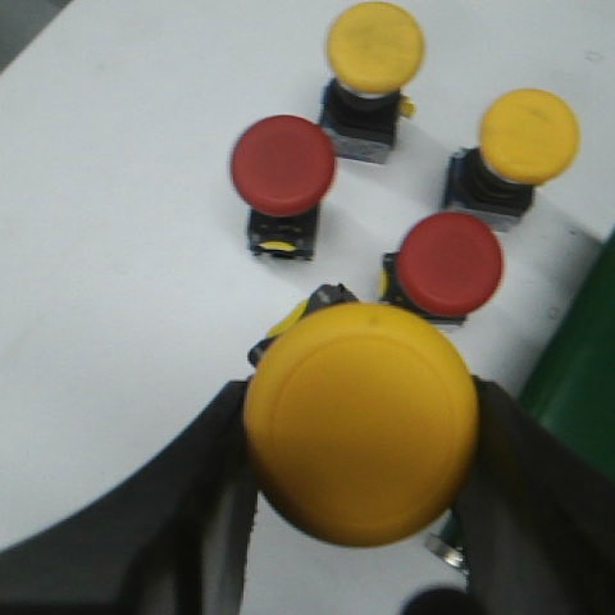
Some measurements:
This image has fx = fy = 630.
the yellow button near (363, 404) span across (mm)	40
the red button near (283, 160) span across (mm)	37
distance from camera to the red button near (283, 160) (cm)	22.4
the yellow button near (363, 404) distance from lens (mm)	105
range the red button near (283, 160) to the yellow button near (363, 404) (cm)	13.7
